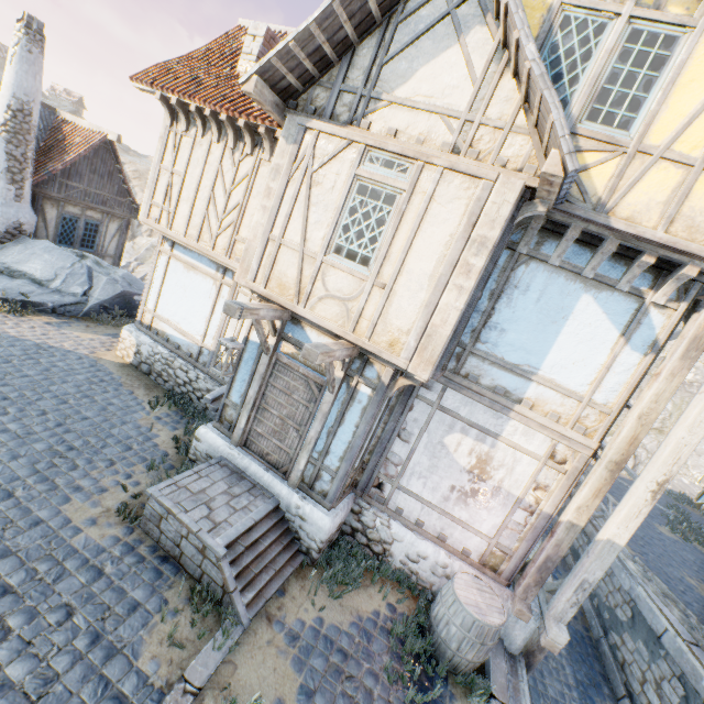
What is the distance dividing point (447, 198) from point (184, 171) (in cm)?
673

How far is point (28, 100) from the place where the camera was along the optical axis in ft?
37.1

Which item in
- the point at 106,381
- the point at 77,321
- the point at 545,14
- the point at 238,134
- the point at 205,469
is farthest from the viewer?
the point at 77,321

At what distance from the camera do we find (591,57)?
4.73 m

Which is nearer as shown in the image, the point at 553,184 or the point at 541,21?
the point at 553,184

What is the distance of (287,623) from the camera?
525 cm

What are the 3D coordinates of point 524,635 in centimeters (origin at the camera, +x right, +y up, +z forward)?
(303, -498, 619)

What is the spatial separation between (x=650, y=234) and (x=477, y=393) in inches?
128

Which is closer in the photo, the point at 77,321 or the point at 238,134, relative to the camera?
the point at 238,134

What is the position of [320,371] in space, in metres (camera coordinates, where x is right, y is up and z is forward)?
(-0.55, -0.34, 6.19)

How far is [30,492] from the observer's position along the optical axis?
5539mm

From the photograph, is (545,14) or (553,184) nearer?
(553,184)

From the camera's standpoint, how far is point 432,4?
5141 mm

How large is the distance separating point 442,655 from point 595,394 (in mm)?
4785

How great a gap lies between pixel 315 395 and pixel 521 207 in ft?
14.3

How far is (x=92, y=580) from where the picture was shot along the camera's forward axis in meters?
4.75

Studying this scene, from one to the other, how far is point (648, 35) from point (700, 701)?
1266 centimetres

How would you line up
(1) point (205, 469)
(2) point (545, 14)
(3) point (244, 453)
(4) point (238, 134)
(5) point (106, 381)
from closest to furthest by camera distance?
1. (2) point (545, 14)
2. (1) point (205, 469)
3. (3) point (244, 453)
4. (4) point (238, 134)
5. (5) point (106, 381)

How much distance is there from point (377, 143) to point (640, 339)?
4.99 meters

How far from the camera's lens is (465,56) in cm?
498

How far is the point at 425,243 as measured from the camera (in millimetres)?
5203

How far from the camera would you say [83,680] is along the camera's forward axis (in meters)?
3.83

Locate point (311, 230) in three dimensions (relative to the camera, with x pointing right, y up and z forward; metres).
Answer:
(-0.68, 2.05, 5.93)
